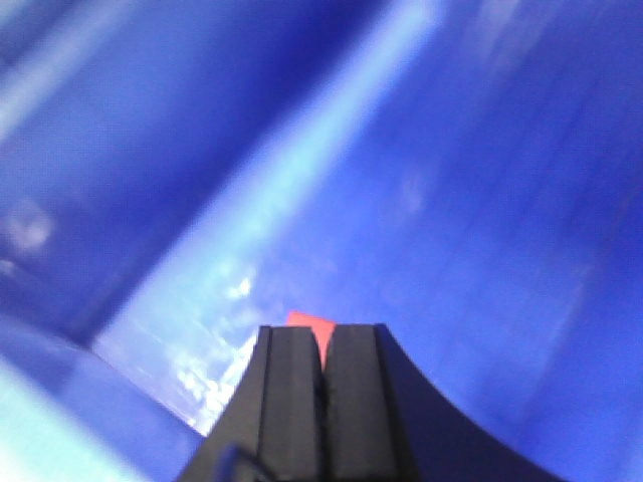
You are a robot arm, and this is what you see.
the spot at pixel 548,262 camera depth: 37.9 cm.
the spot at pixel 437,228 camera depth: 39.9 cm.
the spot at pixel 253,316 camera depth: 37.7 cm.
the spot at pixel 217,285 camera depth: 39.1 cm.
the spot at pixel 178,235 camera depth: 41.2 cm.
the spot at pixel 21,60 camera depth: 34.0 cm.
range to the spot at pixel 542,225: 39.4 cm.
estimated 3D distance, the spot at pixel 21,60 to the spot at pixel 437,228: 32.4 cm.
